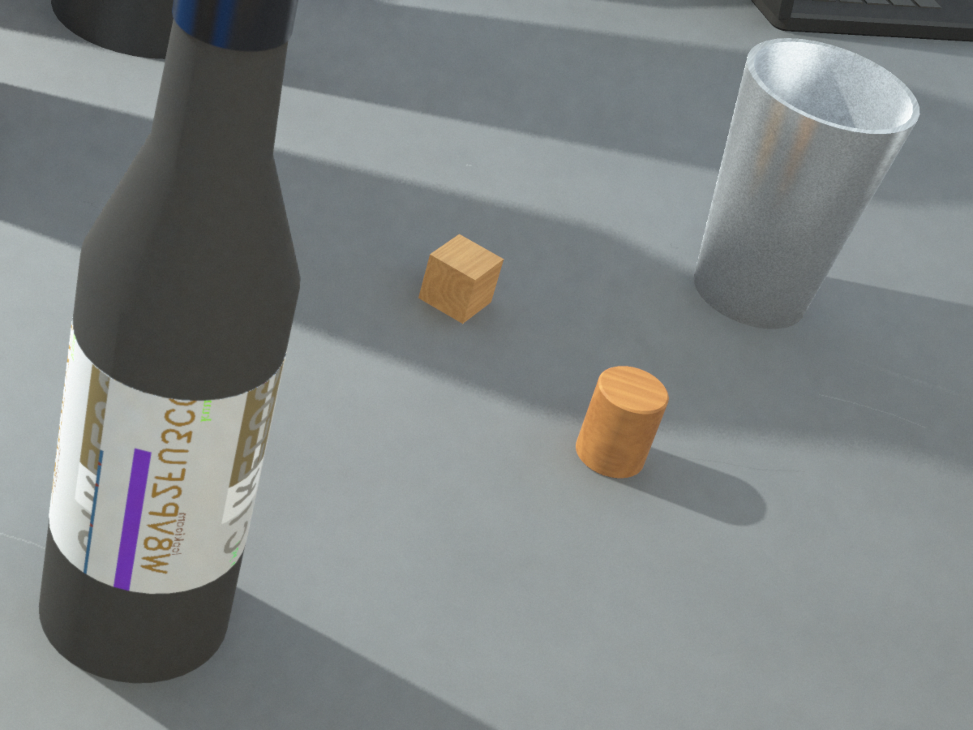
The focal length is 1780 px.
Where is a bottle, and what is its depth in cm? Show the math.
Pixel: (175, 360)
Edge pixels: (71, 324), (286, 350)
Span in the image = sqrt((286 - 71)^2 + (350 - 324)^2) = 217 px
Actual span: about 5.9 cm
Depth = focal length * actual span / span in the image = 1780 * 5.9 / 217 = 48.4 cm
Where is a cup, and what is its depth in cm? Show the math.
Pixel: (797, 175)
Edge pixels: (772, 328), (842, 48)
Span in the image = sqrt((842 - 772)^2 + (328 - 48)^2) = 289 px
Actual span: about 12.5 cm
Depth = focal length * actual span / span in the image = 1780 * 12.5 / 289 = 77.0 cm
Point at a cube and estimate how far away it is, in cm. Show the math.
Pixel: (460, 278)
Edge pixels: (441, 311), (479, 245)
Span in the image = sqrt((479 - 441)^2 + (311 - 245)^2) = 76 px
Actual span: about 3.1 cm
Depth = focal length * actual span / span in the image = 1780 * 3.1 / 76 = 72.6 cm
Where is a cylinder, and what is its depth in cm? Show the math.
Pixel: (621, 422)
Edge pixels: (603, 475), (640, 370)
Span in the image = sqrt((640 - 603)^2 + (475 - 370)^2) = 111 px
Actual span: about 4.2 cm
Depth = focal length * actual span / span in the image = 1780 * 4.2 / 111 = 67.4 cm
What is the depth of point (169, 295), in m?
0.460
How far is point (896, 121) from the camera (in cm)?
75.1
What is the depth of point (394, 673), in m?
0.574
